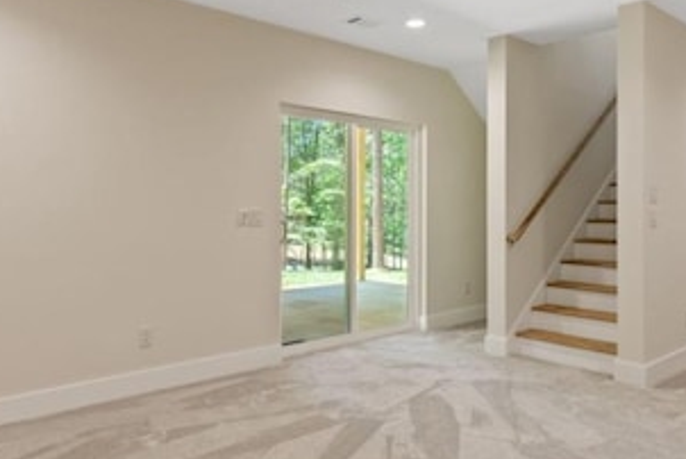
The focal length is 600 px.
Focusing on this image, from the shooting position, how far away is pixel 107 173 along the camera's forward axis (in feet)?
12.6

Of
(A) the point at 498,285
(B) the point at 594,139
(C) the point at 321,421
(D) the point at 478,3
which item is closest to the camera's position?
(C) the point at 321,421

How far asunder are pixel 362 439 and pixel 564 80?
4252 millimetres

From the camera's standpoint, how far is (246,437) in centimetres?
331

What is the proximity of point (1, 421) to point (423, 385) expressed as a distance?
2672 millimetres

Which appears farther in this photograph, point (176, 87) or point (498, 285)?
point (498, 285)

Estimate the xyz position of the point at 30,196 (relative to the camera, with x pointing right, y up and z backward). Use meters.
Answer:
(-1.87, 0.20, -3.53)

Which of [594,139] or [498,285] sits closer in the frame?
[498,285]

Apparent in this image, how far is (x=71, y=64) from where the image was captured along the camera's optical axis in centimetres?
367

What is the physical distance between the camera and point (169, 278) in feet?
13.7

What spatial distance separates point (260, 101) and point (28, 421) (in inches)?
106

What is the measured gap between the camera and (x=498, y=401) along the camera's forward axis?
400 centimetres

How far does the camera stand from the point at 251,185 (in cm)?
464

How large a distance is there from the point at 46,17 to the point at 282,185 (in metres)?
2.10

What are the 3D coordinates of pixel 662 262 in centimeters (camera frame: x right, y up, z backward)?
(236, -24, -454)

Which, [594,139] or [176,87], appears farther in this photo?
[594,139]

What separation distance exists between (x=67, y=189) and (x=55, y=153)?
0.76 feet

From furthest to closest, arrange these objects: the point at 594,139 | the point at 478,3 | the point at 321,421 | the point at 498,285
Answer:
1. the point at 594,139
2. the point at 498,285
3. the point at 478,3
4. the point at 321,421

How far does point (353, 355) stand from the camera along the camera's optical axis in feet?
16.9

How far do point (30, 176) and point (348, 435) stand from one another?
2390 millimetres

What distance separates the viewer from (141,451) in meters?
3.12

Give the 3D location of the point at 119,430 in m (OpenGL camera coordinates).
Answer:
(-1.25, -1.11, -3.38)

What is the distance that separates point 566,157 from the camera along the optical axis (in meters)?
6.10
